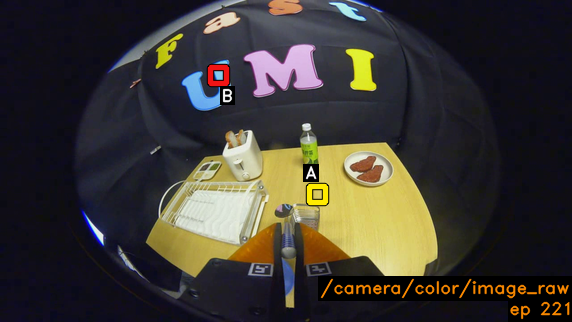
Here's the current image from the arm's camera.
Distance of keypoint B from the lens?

about 54.7 centimeters

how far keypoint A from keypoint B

about 80.2 centimeters

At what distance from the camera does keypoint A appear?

about 47.1 centimeters

